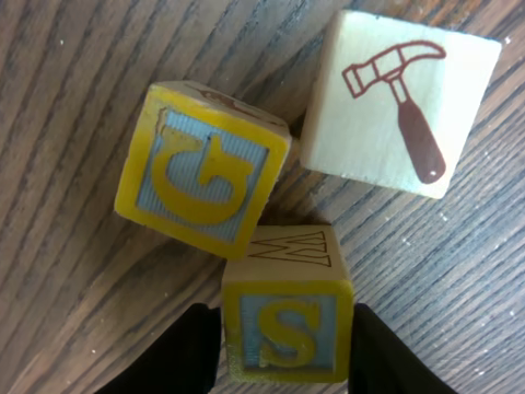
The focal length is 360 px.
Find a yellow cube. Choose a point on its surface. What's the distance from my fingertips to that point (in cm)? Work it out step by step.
Where the fingertips would meet: at (267, 323), depth ~ 9.5 cm
Yellow cube: at (210, 146), depth ~ 7.0 cm
Forward = object depth - fingertip depth = 7.0 - 9.5 = -2.5 cm
Right of the fingertips ~ -1.1 cm
Down from the fingertips ~ -4.4 cm
Total distance = sqrt(forward**2 + right**2 + down**2) = sqrt((-2.5)**2 + (-1.1)**2 + (-4.4)**2) = 5.2 cm
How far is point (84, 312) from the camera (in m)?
0.122
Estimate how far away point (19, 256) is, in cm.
11.6
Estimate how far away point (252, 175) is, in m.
0.072
